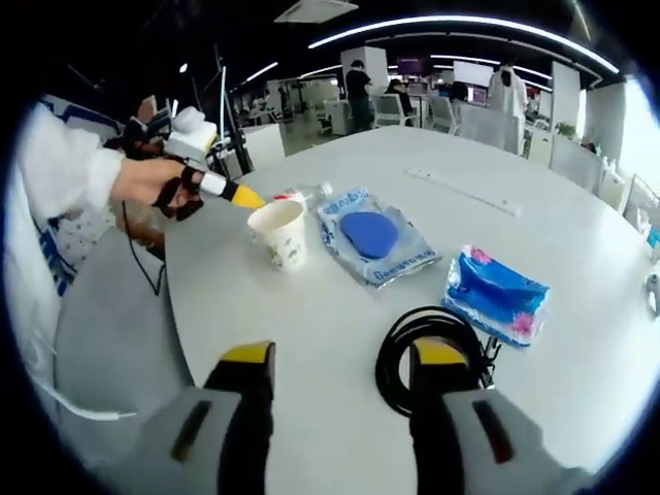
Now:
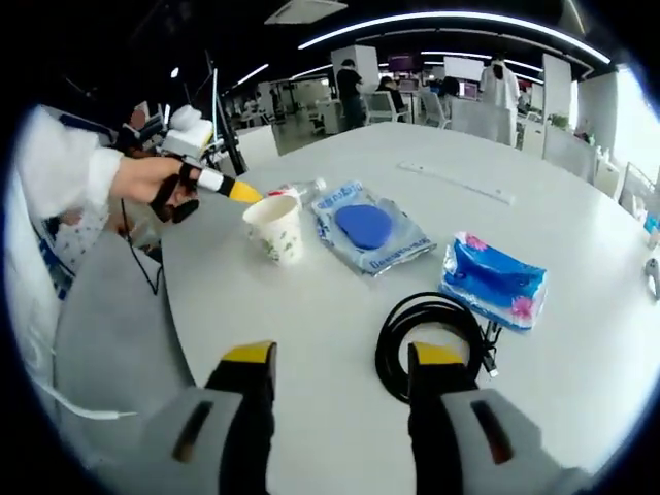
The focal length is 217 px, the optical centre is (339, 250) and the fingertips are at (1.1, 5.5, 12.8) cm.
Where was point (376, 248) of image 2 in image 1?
[381, 257]
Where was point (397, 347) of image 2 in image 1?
[398, 360]
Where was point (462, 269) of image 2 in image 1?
[466, 283]
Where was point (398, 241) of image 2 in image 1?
[403, 252]
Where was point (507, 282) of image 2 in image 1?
[510, 297]
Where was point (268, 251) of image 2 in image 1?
[272, 256]
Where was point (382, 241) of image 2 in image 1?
[386, 251]
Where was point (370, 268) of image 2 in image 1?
[374, 279]
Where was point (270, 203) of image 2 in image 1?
[275, 209]
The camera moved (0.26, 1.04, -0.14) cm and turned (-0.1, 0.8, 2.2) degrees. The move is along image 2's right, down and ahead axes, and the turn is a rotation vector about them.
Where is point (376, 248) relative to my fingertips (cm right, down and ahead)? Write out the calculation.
Match in image 1: (381, 257)
Lens distortion: small
Corrected for the turn = (381, 257) rotated by (0.1, -0.8, -2.2) degrees = (378, 255)
Shift in y = 255 - 248 = 7 px, too small to triangulate
Depth ≈ 28.8 cm
Right of the camera ≈ 5.1 cm
Down from the camera ≈ -0.3 cm
From the fingertips = (right, down, depth) - fingertips = (5.1, -0.3, 28.8) - (1.1, 5.5, 12.8) = (4.0, -5.8, 16.0) cm
Between the fingers? no
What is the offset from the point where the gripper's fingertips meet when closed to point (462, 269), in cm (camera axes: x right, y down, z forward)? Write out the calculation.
Match in image 1: (466, 283)
Lens distortion: too large to triangulate
Depth ≈ 23.0 cm
Right of the camera ≈ 14.8 cm
Down from the camera ≈ 2.3 cm
From the fingertips = (right, down, depth) - fingertips = (14.8, 2.3, 23.0) - (1.1, 5.5, 12.8) = (13.7, -3.2, 10.2) cm
Between the fingers? no
